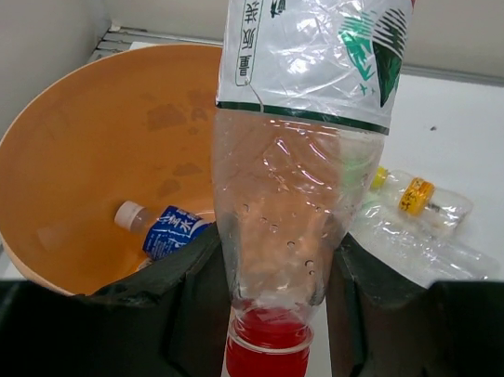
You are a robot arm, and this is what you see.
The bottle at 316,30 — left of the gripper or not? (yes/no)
No
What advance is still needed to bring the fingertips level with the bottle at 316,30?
9 mm
